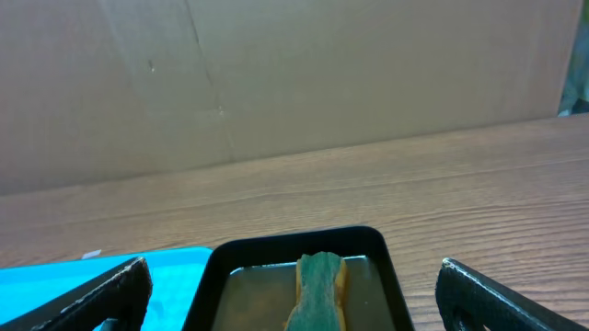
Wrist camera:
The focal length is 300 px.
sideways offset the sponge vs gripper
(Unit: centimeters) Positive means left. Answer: -2.3
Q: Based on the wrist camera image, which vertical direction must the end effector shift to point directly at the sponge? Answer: down
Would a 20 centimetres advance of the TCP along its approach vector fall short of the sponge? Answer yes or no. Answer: No.
